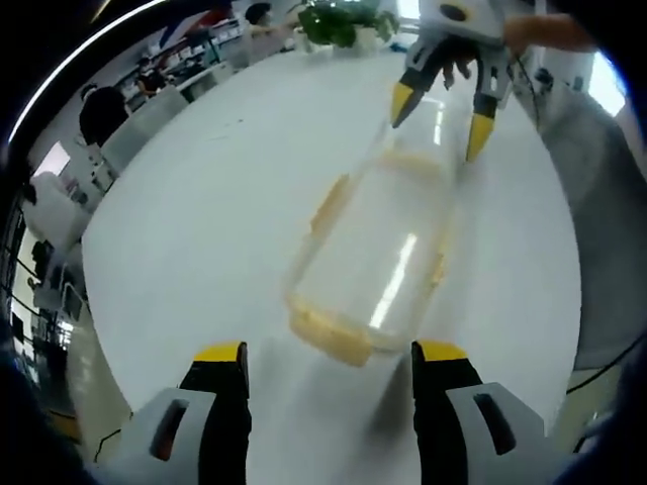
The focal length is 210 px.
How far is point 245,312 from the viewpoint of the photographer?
6.76 inches

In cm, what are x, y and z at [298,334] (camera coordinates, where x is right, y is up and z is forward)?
(-2.4, -7.2, 15.6)

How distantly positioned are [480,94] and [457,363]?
21.9cm

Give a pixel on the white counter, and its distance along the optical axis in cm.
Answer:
[201, 222], 23.7 cm

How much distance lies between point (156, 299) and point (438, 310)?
0.302 m

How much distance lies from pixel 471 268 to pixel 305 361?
0.156 metres

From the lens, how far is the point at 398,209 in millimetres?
196

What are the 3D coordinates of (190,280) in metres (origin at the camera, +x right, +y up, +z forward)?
(-0.153, -0.041, 0.198)

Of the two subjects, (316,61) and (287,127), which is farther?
(316,61)

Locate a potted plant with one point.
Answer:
(339, 20)

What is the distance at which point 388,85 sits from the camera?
35.3 centimetres

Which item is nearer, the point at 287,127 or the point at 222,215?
the point at 222,215

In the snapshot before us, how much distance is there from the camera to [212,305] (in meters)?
0.179

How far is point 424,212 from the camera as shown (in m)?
0.190

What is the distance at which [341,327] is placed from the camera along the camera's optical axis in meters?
0.154

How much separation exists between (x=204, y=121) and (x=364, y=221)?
0.540 meters

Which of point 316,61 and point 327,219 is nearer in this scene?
point 327,219

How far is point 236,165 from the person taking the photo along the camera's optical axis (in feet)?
0.927

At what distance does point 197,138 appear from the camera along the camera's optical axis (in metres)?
0.383
